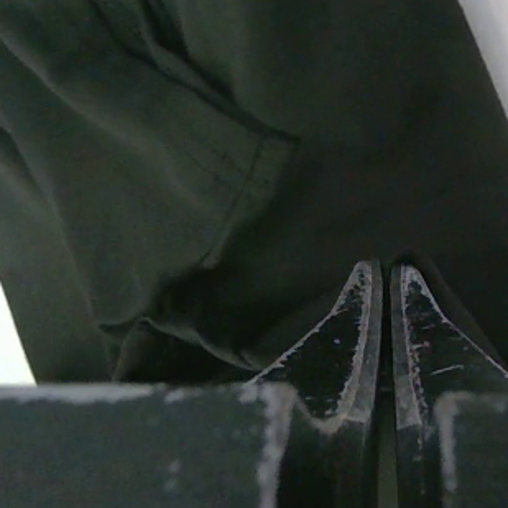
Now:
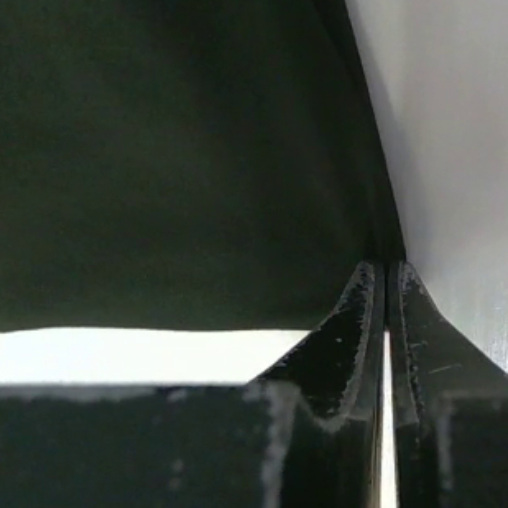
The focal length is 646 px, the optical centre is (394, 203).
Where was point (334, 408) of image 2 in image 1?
on the gripper
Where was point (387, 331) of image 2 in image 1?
on the gripper
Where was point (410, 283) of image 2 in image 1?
on the gripper
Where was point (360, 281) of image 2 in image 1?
on the gripper
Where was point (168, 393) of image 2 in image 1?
on the gripper
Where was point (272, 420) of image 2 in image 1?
on the gripper
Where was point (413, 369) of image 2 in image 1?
on the gripper
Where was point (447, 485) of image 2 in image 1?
on the gripper
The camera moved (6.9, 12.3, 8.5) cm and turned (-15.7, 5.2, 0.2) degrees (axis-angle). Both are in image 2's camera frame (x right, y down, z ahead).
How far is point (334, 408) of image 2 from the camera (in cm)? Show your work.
In image 1: it moves with the camera, so can't triangulate
Estimated depth: about 6.9 cm
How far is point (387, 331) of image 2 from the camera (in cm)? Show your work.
In image 1: it moves with the camera, so can't triangulate
Estimated depth: about 10.5 cm
